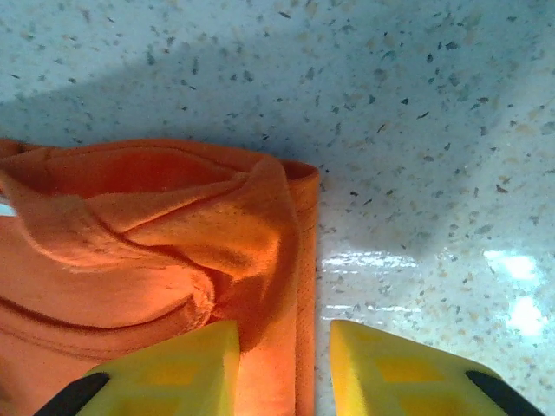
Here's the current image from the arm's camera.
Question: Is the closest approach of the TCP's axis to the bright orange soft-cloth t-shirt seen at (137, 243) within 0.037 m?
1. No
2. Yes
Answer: 1

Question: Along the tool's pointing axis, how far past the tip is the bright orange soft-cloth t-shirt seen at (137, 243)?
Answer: 0.7 in.

